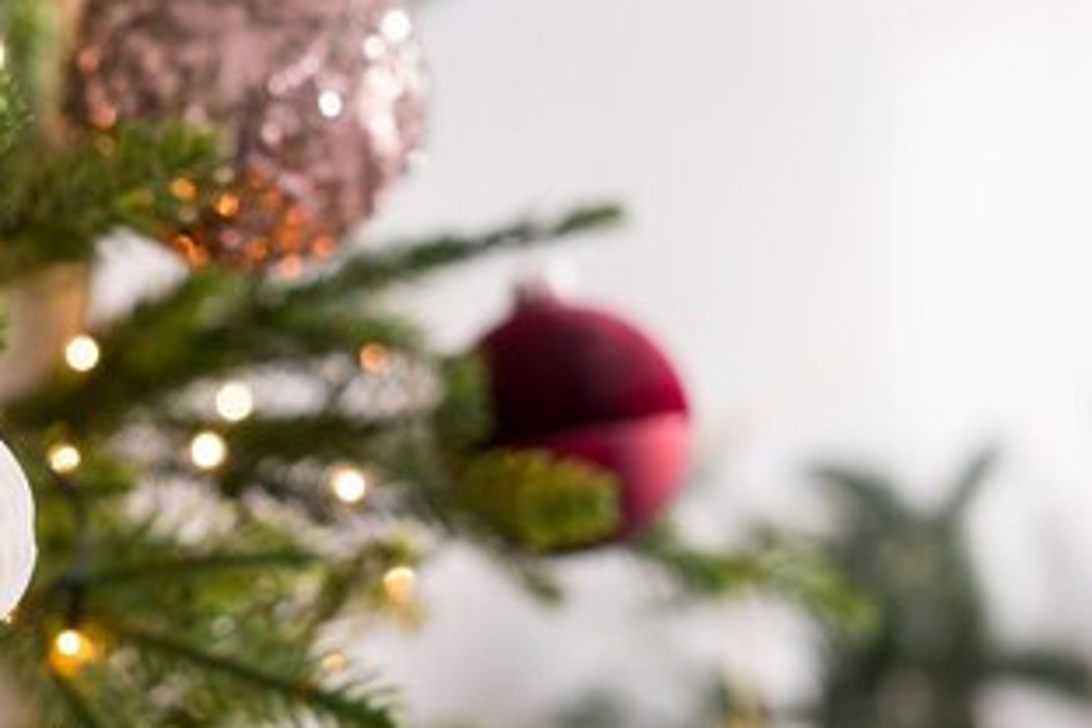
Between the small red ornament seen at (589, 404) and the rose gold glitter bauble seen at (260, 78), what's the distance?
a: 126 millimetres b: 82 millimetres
a
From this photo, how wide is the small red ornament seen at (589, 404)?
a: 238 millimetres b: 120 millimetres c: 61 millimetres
c
